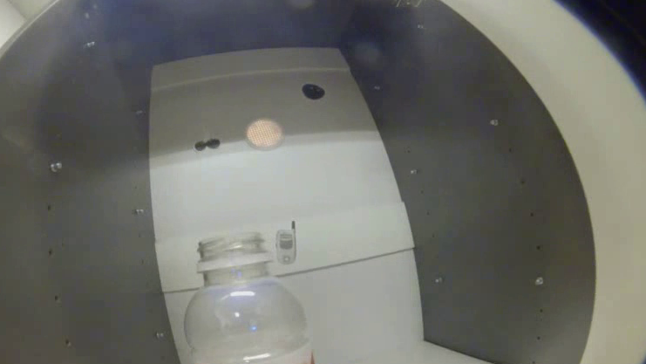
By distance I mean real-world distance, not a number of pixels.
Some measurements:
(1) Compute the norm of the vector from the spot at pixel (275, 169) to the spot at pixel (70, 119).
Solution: about 28.7 cm
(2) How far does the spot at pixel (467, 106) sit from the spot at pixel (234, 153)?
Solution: about 32.2 cm
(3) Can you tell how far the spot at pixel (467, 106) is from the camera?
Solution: about 26.6 cm
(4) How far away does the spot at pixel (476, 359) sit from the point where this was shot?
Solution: about 25.2 cm
